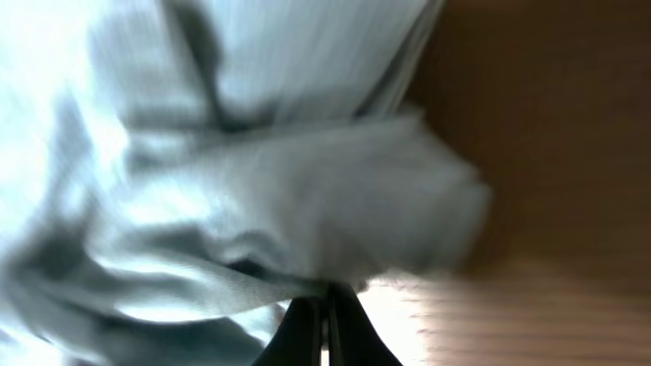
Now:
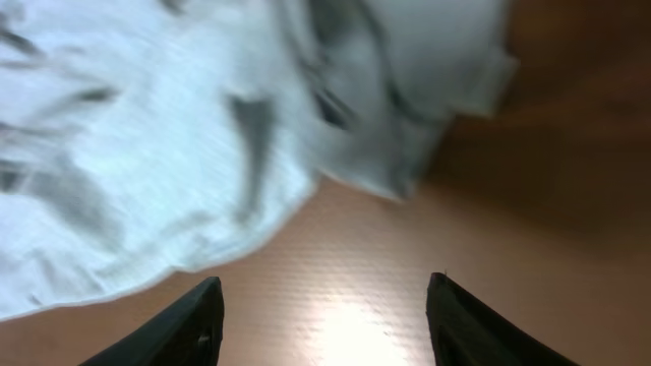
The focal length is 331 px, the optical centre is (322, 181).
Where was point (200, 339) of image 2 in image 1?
on the gripper
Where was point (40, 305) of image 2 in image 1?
out of view
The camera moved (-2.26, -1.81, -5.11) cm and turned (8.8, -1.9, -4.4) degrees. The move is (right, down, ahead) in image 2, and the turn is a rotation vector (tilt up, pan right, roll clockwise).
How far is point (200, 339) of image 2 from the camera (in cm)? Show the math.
Same point in image 1: it moves with the camera, so can't triangulate
Depth ≈ 8.0 cm
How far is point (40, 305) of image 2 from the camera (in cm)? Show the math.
Same point in image 1: out of view, so can't triangulate
Depth ≈ 23.2 cm
